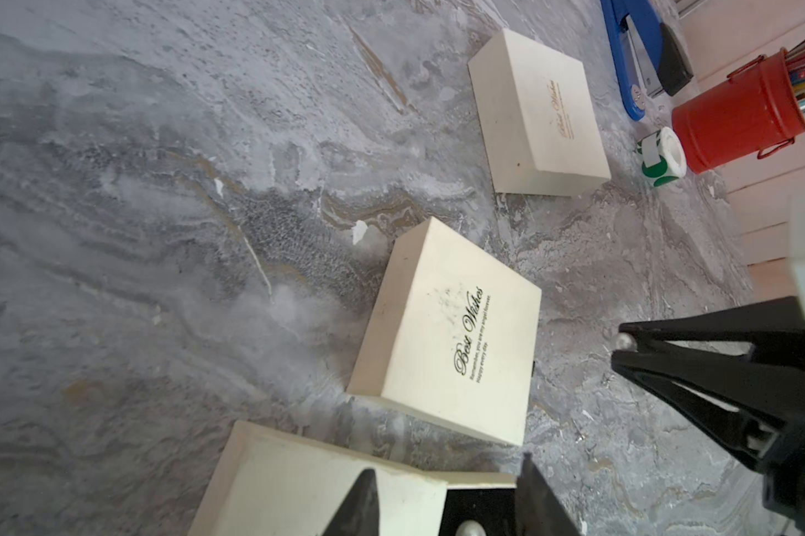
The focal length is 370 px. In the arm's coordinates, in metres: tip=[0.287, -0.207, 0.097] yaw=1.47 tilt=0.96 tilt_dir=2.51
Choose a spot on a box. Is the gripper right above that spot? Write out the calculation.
Box: pixel (530, 83)
Spot straight below the gripper: (335, 445)
Offset right in the image ≈ 0.095 m
Offset up in the image ≈ 0.199 m
Image right, in the arm's axes = (cos(yaw), sin(yaw)) = (cos(1.47), sin(1.47)) = (0.101, 0.995)
Image up, in the arm's axes = (-sin(yaw), cos(yaw)) = (-0.995, 0.101)
Move = offset right × image right + offset up × image up = 0.095 × (0.101, 0.995) + 0.199 × (-0.995, 0.101) = (-0.188, 0.115) m
Goal = tip + move = (0.287, -0.207) + (-0.188, 0.115) = (0.099, -0.092) m
Length of the move = √((-0.188)² + 0.115²) = 0.220 m
Lined up (within 0.02 m)? 0.220 ≥ 0.02, so no
